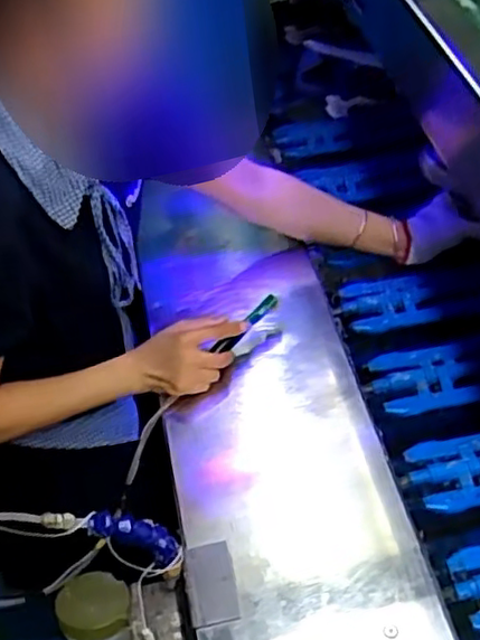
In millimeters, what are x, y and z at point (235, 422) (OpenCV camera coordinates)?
(-5, 126, 834)

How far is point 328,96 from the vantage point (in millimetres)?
1304

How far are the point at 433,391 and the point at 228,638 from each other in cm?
40.9

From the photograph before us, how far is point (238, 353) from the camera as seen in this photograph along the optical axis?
0.880m

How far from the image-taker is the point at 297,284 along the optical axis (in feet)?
3.331

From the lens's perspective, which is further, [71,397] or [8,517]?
[71,397]

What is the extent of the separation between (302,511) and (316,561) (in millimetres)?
57

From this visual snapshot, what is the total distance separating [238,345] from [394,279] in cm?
27.4

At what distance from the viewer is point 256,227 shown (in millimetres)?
1026

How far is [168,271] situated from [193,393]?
0.221 m

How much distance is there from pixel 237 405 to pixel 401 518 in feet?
0.794

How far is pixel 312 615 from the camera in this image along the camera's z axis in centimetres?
64.5

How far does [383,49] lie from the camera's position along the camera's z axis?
1.380 m

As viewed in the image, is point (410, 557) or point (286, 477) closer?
point (410, 557)

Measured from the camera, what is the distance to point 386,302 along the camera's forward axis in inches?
38.76

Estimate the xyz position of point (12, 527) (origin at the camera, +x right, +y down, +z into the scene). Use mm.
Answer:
(-199, 184, 606)

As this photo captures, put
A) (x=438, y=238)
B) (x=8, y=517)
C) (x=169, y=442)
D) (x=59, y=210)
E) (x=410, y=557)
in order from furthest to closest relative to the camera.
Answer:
(x=438, y=238) > (x=169, y=442) > (x=59, y=210) > (x=410, y=557) > (x=8, y=517)

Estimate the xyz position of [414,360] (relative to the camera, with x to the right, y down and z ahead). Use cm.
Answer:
(22.4, 5.7, 90.4)

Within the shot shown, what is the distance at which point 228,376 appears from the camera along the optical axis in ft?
2.852

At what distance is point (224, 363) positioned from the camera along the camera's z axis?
0.865 m

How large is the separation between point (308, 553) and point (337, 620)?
2.91 inches

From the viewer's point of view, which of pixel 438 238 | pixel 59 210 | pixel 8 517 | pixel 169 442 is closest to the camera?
pixel 8 517

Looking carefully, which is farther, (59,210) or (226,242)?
(226,242)
